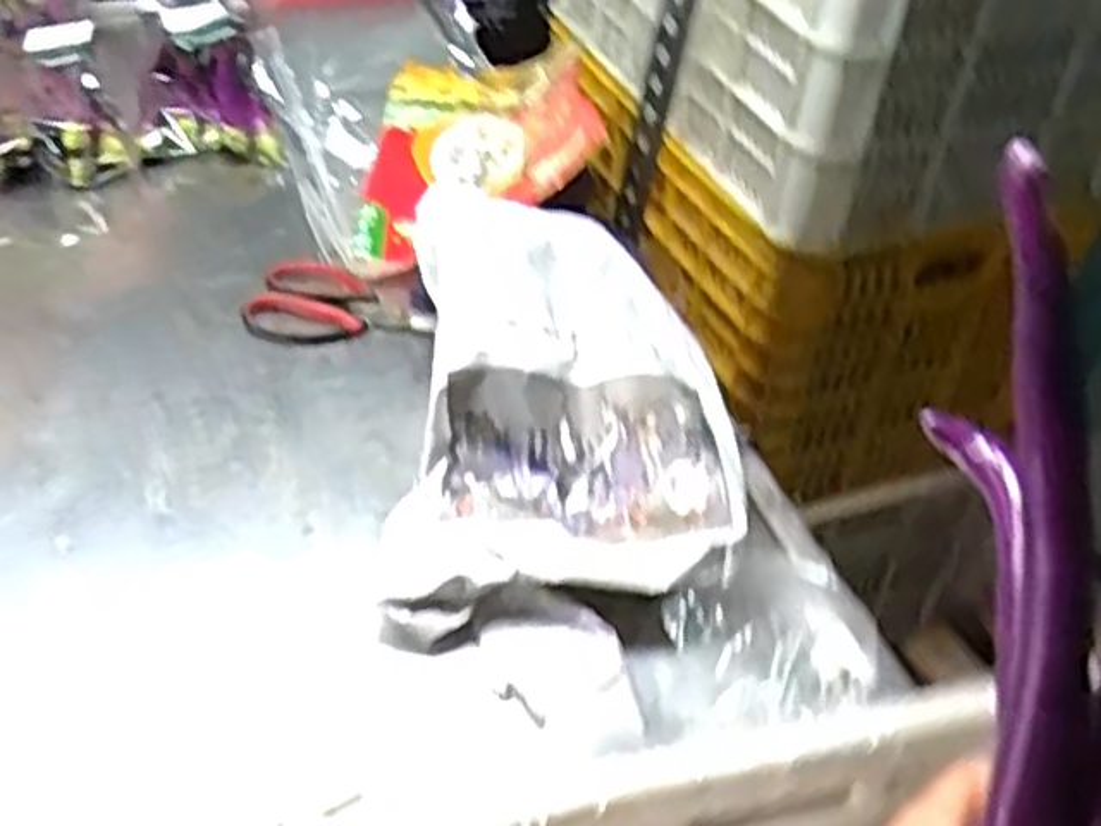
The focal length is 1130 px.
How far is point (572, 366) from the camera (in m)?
0.695
